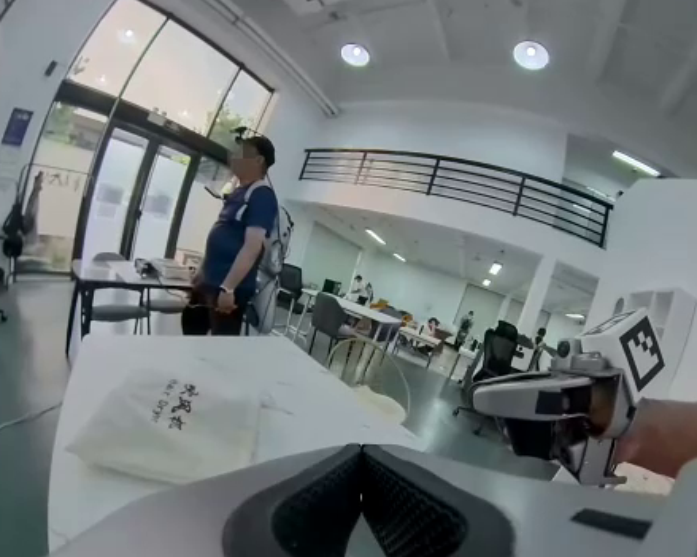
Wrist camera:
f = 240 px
Quick sanity check: point (311, 124) more than 3.7 m out from the camera? Yes.
Is it point (516, 365) or point (372, 440) that's closer to the camera? The nearer one is point (372, 440).
Checking: how far is point (429, 407) from my camera right now? 2.34 m, roughly.
Estimate the distance that separates point (396, 376) and point (311, 124). My estimate is 6.11 m.
Farther one, point (396, 376) or point (348, 129)? I'd go with point (348, 129).
Estimate the true distance between point (323, 400) and point (429, 407). It comes to 2.31 m.
Where along the depth axis is point (323, 400), counting from the camera? 0.58 m from the camera.
